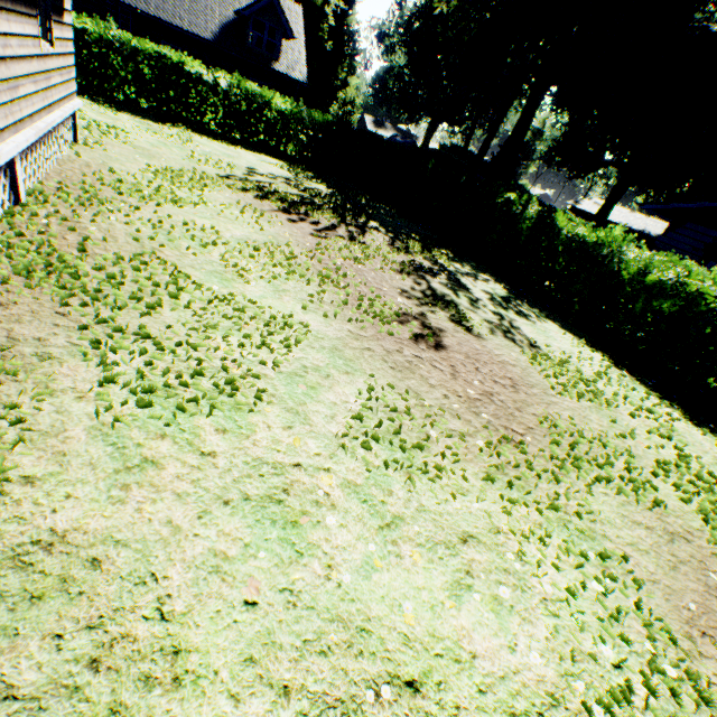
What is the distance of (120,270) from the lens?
15.1 feet

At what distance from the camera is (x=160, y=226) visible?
19.5 ft

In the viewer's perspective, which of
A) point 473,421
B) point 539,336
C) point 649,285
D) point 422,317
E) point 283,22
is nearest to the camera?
point 473,421

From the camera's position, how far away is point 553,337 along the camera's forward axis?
8.12 m

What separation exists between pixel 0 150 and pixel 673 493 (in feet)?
30.0

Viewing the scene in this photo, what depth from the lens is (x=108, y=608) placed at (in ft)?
6.34

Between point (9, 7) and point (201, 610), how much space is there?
23.6 ft

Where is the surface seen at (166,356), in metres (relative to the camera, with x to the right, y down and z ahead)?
(-1.93, -0.02, 3.60)

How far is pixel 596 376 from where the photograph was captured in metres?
6.82

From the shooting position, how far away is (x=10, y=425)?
2559 mm

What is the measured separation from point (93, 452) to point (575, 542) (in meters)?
4.22

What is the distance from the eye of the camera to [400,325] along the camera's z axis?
5.91 metres

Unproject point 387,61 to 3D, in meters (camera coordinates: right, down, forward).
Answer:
(5.21, -54.29, 65.44)

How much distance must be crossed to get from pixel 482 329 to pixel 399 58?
2957 inches

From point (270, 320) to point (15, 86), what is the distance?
14.9 feet

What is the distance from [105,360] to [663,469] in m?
6.71

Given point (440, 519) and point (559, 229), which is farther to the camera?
point (559, 229)

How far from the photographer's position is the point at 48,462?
2445 mm

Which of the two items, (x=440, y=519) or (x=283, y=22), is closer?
(x=440, y=519)

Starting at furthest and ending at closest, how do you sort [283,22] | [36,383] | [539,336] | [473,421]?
[283,22], [539,336], [473,421], [36,383]

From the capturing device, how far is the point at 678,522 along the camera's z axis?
4020 mm

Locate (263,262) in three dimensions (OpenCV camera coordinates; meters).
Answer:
(-1.69, -1.71, 6.39)

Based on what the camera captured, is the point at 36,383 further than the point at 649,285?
No
